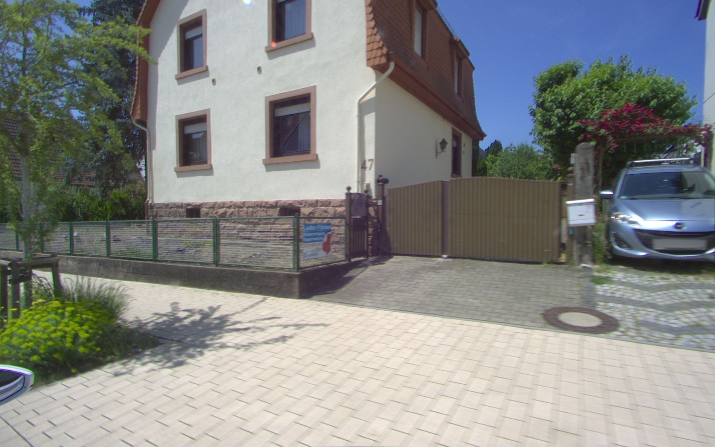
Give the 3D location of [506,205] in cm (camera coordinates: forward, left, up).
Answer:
(681, -276, 46)

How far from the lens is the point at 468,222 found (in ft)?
23.4

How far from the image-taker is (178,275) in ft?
24.6

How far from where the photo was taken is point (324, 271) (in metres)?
6.48

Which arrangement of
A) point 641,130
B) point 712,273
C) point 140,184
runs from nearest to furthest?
point 712,273, point 641,130, point 140,184

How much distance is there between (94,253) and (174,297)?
4.79 metres

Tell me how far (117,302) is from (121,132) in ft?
7.65

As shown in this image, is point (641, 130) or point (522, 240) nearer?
point (522, 240)

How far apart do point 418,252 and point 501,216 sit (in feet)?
5.82

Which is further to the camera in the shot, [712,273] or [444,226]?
[444,226]

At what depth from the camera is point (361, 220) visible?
771cm

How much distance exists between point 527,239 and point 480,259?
0.98 meters

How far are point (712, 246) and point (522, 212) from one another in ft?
8.37

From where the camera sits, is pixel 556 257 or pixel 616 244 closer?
pixel 616 244

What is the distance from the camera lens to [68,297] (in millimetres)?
4500

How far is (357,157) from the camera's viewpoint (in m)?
8.25

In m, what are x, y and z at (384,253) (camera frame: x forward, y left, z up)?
(8.28, -0.61, -0.50)

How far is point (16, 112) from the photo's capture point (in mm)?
4118

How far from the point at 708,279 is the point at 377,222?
17.9ft

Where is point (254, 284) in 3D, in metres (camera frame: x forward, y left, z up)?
(6.39, 1.81, -0.90)

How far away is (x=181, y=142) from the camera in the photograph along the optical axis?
11.7 m

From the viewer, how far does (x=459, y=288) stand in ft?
18.8

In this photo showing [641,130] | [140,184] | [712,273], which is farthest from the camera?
[140,184]
